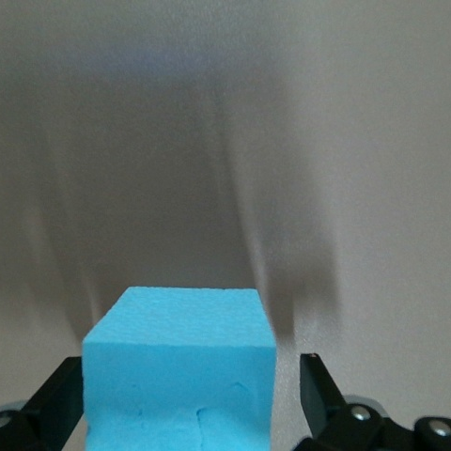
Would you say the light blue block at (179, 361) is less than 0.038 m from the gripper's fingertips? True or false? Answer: false
